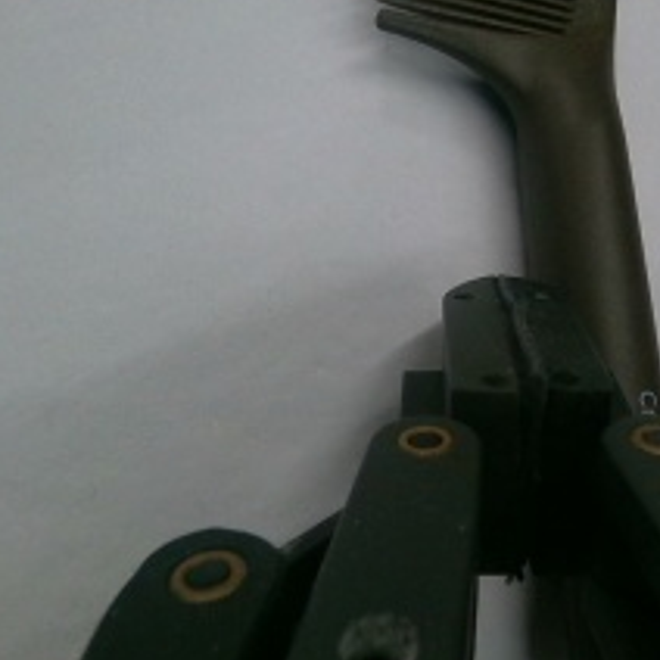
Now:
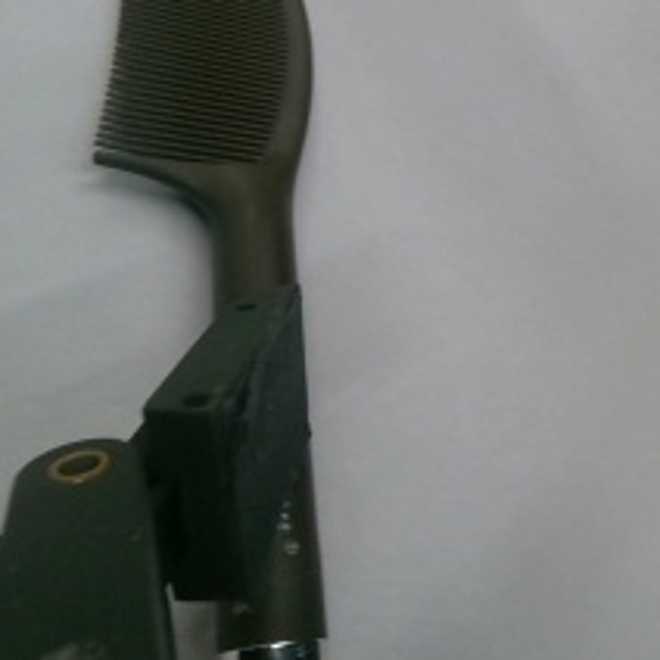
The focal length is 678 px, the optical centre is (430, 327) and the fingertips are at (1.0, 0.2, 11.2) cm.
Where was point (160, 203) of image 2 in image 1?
[454, 91]
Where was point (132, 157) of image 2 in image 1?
[419, 19]
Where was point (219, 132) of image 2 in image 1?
out of view
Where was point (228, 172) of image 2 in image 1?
[534, 47]
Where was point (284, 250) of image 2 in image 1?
[610, 163]
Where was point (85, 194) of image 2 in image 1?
[365, 74]
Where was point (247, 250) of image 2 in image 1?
[574, 165]
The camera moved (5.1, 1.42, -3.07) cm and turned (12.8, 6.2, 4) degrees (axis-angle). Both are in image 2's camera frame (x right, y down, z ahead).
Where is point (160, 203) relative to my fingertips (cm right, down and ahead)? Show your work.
Match in image 1: (454, 91)
Lens distortion: small
Corrected for the turn = (454, 91) rotated by (-12.8, -6.2, -4) degrees = (370, 252)
Parallax in x = 370 - 160 = 210 px
Pixels from centre = 370 - 430 = -60 px
Depth = (focal length * move right - pixels from centre * move ahead) / parallax = (678 * 5.1 - (-60) * (-3.07)) / 210 = (3457.8 - 184.2) / 210 = 3273.6 / 210 = 15.6 cm
Right of the camera = (x - centre x) * depth / focal length = (160 - 430) * 15.6 / 678 = -6.2 cm
Down from the camera = (y - centre y) * depth / focal length = (203 - 327) * 15.6 / 678 = -2.9 cm
Offset = (right, down, depth) - fingertips = (-6.2, -2.9, 15.6) - (1.0, 0.2, 11.2) = (-7.2, -3.1, 4.4) cm
Between the fingers? no
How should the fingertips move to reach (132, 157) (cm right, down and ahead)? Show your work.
Match in image 1: (419, 19)
Lens distortion: small
Corrected for the turn = (419, 19) rotated by (-12.8, -6.2, -4) degrees = (333, 189)
Parallax in x = 333 - 132 = 201 px
Pixels from centre = 333 - 430 = -97 px
Depth = (focal length * move right - pixels from centre * move ahead) / parallax = (678 * 5.1 - (-97) * (-3.07)) / 201 = (3457.8 - 297.79) / 201 = 3160.01 / 201 = 15.7 cm
Right of the camera = (x - centre x) * depth / focal length = (132 - 430) * 15.7 / 678 = -6.9 cm
Down from the camera = (y - centre y) * depth / focal length = (157 - 327) * 15.7 / 678 = -3.9 cm
Offset = (right, down, depth) - fingertips = (-6.9, -3.9, 15.7) - (1.0, 0.2, 11.2) = (-7.9, -4.1, 4.5) cm
Between the fingers? no
